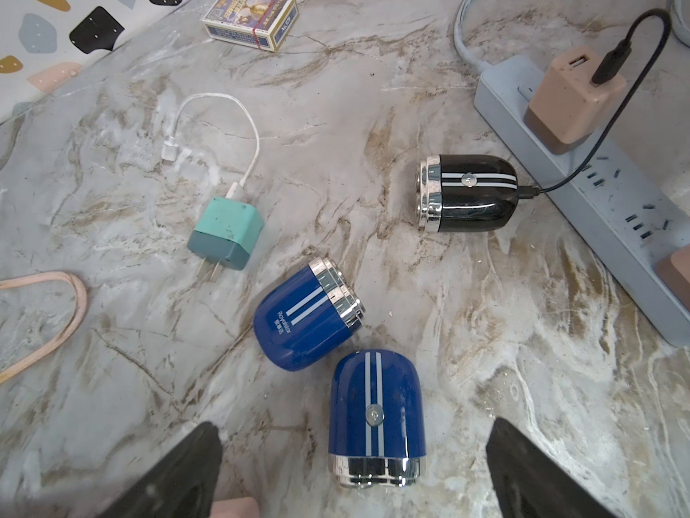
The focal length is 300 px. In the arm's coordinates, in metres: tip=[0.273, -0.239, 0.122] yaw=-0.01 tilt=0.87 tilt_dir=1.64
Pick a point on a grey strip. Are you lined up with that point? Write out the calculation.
Grey strip: at (615, 209)
Going straight down, the gripper lands at: (366, 419)
Offset right in the image ≈ 0.168 m
Offset up in the image ≈ 0.117 m
Image right, in the arm's axes = (cos(yaw), sin(yaw)) = (cos(-0.01), sin(-0.01)) = (1.000, -0.010)
Image up, in the arm's axes = (-sin(yaw), cos(yaw)) = (0.010, 1.000)
Move = offset right × image right + offset up × image up = 0.168 × (1.000, -0.010) + 0.117 × (0.010, 1.000) = (0.169, 0.115) m
New position = tip + move = (0.273, -0.239) + (0.169, 0.115) = (0.442, -0.124) m
Length of the move = √(0.169² + 0.115²) = 0.204 m
Lined up (within 0.02 m)? 0.204 ≥ 0.02, so no
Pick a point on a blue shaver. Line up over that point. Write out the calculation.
Blue shaver: at (376, 394)
Going straight down, the gripper lands at: (366, 419)
Offset right in the image ≈ 0.006 m
Offset up in the image ≈ 0.012 m
Image right, in the arm's axes = (cos(yaw), sin(yaw)) = (cos(-0.01), sin(-0.01)) = (1.000, -0.010)
Image up, in the arm's axes = (-sin(yaw), cos(yaw)) = (0.010, 1.000)
Move = offset right × image right + offset up × image up = 0.006 × (1.000, -0.010) + 0.012 × (0.010, 1.000) = (0.006, 0.012) m
New position = tip + move = (0.273, -0.239) + (0.006, 0.012) = (0.279, -0.227) m
Length of the move = √(0.006² + 0.012²) = 0.013 m
Lined up before the move (within 0.02 m)? 0.013 < 0.02, so yes
